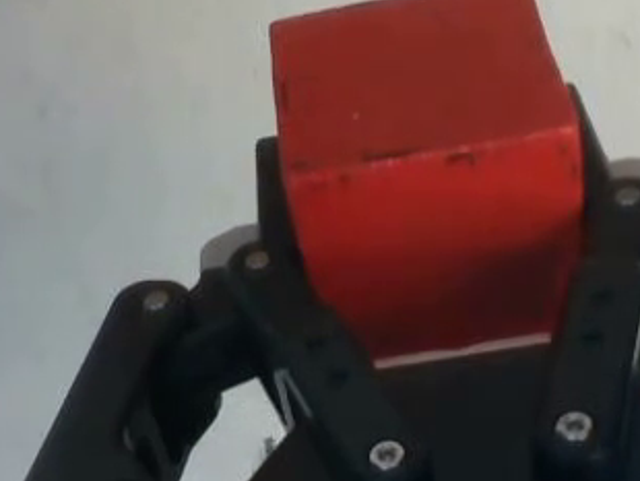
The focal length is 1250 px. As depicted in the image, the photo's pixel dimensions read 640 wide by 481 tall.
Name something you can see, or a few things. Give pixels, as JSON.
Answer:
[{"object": "cube", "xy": [422, 155]}]

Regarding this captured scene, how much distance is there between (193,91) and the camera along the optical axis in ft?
1.631

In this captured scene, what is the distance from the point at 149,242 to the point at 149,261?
10 millimetres

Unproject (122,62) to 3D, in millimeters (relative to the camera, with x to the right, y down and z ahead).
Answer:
(-75, -67, 483)

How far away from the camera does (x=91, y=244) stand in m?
0.536

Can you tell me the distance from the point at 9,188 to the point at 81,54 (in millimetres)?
69

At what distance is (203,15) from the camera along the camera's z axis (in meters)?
0.477

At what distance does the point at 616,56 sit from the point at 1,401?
0.315 metres

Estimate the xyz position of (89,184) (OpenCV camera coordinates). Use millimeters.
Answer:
(-95, -23, 516)

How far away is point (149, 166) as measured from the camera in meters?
0.515

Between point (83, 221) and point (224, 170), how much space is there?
0.208ft

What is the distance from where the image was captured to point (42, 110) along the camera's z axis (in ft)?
1.610

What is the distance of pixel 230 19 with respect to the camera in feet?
1.575

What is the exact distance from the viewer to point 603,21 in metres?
0.509

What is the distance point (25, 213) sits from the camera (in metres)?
0.519
